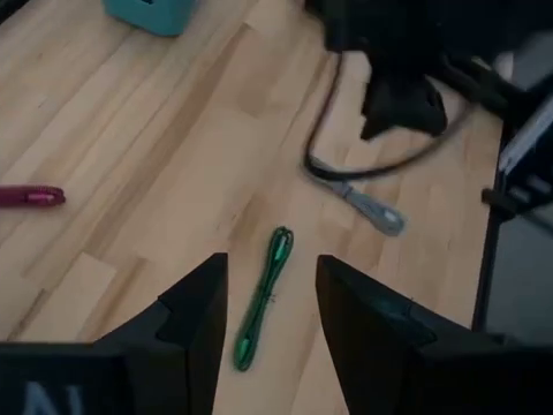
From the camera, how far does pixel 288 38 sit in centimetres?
60.3

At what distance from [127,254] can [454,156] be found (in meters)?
0.522

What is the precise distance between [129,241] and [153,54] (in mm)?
270

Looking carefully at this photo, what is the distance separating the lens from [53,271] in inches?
14.24

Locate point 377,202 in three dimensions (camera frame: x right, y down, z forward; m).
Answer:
(0.136, -0.007, 0.524)

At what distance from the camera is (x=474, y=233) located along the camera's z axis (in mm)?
578

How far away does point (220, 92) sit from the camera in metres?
0.518

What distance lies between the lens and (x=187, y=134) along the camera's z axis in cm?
47.5

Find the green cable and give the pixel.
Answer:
(264, 299)

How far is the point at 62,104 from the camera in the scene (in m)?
0.432

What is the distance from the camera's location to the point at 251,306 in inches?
16.49

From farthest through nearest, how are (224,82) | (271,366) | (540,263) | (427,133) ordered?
(540,263)
(224,82)
(271,366)
(427,133)

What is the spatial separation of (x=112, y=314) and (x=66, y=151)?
195 millimetres

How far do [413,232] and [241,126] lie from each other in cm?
28.1

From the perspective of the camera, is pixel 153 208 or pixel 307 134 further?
pixel 307 134

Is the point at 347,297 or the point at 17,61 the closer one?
the point at 347,297

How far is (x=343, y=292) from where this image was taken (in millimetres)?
87

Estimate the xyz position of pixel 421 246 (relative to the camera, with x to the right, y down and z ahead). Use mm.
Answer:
(199, 54, 535)
